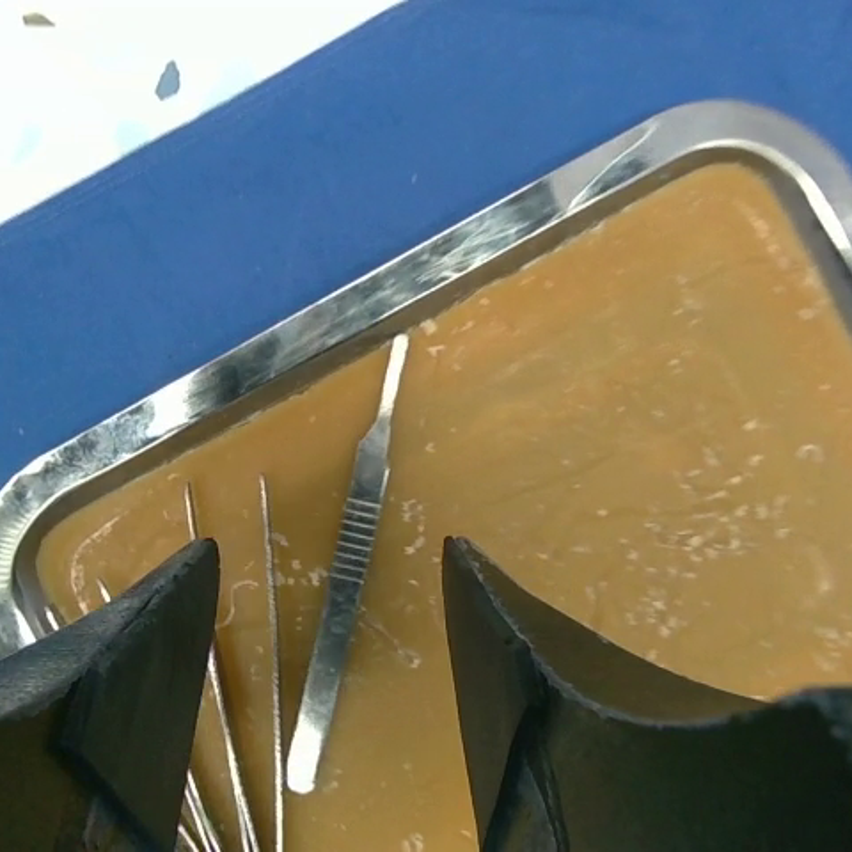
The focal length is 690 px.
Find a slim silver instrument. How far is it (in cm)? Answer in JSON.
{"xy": [371, 460], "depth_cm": 18.8}
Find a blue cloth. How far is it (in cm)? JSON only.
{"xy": [16, 341], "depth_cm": 19.2}
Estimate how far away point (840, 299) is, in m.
0.185
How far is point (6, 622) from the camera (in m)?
0.181
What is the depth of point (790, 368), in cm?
18.7
